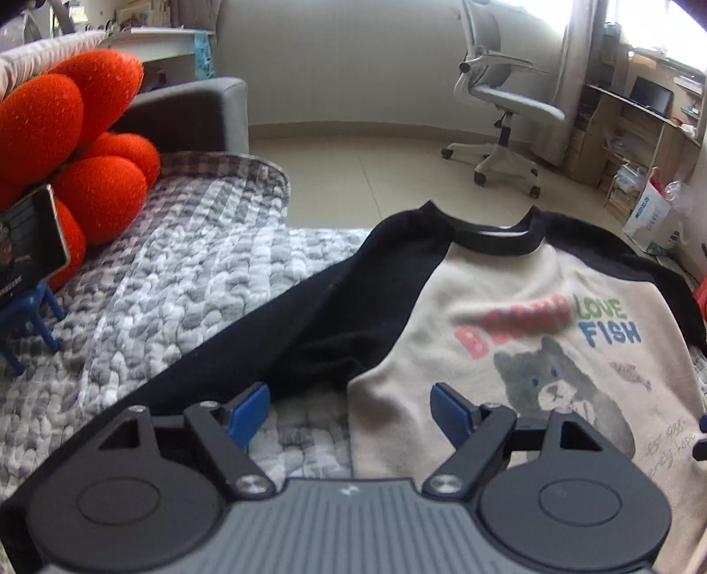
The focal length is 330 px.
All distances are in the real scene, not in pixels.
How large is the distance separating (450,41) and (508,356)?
2.113 m

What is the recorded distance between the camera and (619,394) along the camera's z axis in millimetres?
179

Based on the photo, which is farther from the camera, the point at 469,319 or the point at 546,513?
the point at 469,319

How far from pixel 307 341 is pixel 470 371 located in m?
0.102

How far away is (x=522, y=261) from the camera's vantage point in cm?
27.3

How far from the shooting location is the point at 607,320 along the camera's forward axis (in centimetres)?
22.9

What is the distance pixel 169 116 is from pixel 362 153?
1.346 meters

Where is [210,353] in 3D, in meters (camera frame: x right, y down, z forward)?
(-0.078, 0.024, 0.175)

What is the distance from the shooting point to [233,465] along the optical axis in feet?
0.217

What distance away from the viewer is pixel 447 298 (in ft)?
0.779

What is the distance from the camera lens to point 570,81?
1332 mm

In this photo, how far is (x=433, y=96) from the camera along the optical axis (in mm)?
1688

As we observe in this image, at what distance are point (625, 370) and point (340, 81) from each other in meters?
1.992

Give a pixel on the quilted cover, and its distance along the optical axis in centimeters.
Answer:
(185,282), 24.9 centimeters

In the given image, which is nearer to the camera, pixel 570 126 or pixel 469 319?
pixel 469 319

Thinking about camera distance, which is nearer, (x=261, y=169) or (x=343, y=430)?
(x=343, y=430)

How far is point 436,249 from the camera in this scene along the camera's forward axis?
0.273 metres

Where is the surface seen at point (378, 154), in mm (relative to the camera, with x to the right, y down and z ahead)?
(158, -825, 1601)
